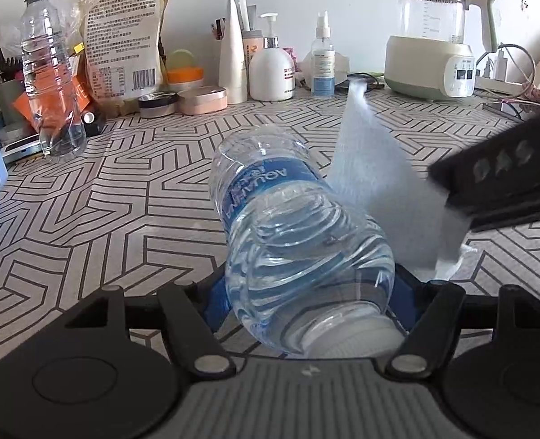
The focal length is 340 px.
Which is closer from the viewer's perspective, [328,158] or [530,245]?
[530,245]

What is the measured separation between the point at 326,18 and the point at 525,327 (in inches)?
20.25

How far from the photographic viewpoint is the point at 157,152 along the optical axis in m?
0.350

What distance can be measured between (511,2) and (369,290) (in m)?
1.112

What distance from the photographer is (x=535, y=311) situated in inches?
2.61

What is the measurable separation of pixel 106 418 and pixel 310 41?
28.55 inches

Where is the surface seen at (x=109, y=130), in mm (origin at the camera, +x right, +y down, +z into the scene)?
(-240, -124, 442)

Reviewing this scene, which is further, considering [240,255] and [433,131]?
[433,131]

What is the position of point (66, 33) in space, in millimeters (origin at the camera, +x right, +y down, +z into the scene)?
(-318, -266, 379)

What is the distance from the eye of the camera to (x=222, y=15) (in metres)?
0.571

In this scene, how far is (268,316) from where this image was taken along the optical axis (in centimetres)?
10.5

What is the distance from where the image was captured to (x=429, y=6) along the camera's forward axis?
1.394 feet

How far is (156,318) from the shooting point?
3.63 inches

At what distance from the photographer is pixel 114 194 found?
0.271 meters

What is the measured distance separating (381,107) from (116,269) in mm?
432

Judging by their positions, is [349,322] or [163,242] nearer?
[349,322]

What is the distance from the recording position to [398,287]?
0.110 meters

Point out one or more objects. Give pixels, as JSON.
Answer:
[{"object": "water bottle", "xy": [291, 224]}]
